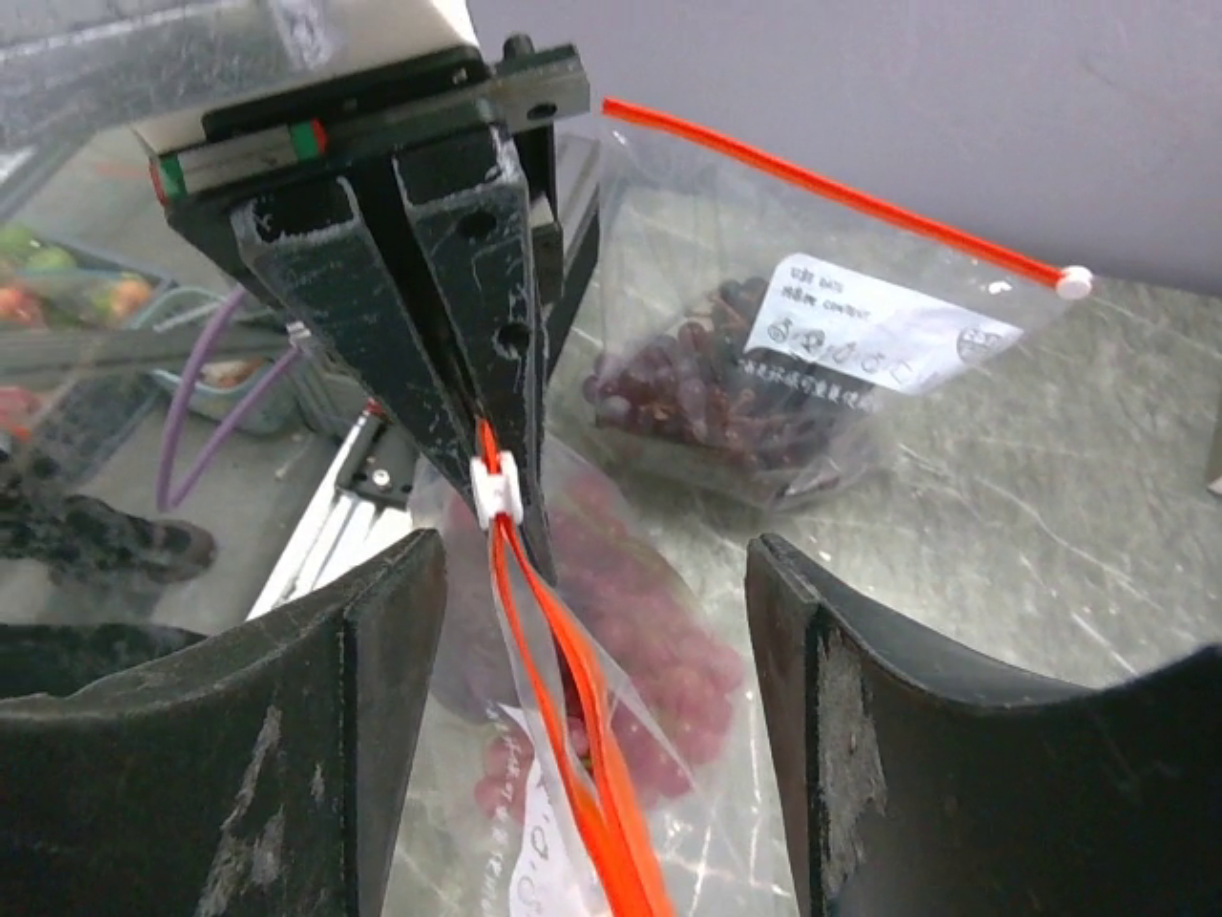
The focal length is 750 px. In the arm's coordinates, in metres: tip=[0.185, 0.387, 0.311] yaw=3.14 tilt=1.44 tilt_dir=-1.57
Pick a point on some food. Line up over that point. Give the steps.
Food: pixel (760, 411)
Going straight down, the gripper lands at: (610, 779)
Error right in the image ≈ 0.082 m
Error up in the image ≈ 0.176 m
Image right, in the arm's axes = (cos(yaw), sin(yaw)) = (cos(3.14), sin(3.14)) = (-1.000, 0.002)
Image up, in the arm's axes = (-sin(yaw), cos(yaw)) = (-0.002, -1.000)
Move = error right * image right + error up * image up = 0.082 * (-1.000, 0.002) + 0.176 * (-0.002, -1.000) = (-0.082, -0.176) m
Goal = tip + move = (0.185, 0.387) + (-0.082, -0.176) = (0.103, 0.211) m
Distance to move = sqrt((-0.082)^2 + (-0.176)^2) = 0.194 m
Already lined up (within 0.02 m)? 0.194 >= 0.02, so no
